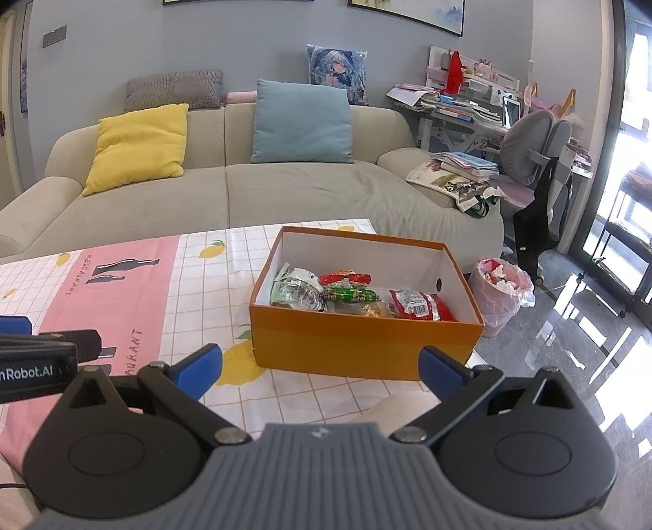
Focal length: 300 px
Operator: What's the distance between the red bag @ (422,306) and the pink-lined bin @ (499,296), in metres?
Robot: About 0.621 m.
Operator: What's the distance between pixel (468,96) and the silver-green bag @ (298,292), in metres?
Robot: About 1.689 m.
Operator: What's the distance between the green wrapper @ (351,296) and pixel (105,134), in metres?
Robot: About 1.251 m.
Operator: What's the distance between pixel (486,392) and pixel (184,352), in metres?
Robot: About 0.430 m.
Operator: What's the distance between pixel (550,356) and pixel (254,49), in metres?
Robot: About 1.917 m.
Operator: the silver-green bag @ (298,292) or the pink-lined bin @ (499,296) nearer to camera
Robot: That would be the silver-green bag.
